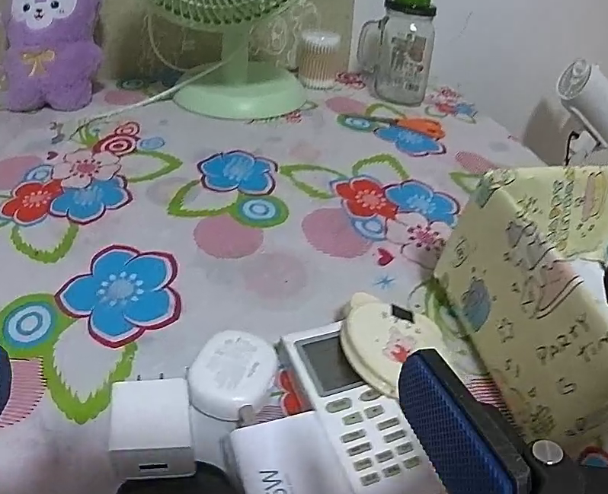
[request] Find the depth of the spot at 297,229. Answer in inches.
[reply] 14.6
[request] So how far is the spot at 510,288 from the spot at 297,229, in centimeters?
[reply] 17.6
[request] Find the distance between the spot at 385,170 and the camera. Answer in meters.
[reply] 0.466
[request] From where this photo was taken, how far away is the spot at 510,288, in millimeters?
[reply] 253
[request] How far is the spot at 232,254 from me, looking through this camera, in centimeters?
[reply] 33.8
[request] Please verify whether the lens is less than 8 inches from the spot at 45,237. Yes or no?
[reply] no
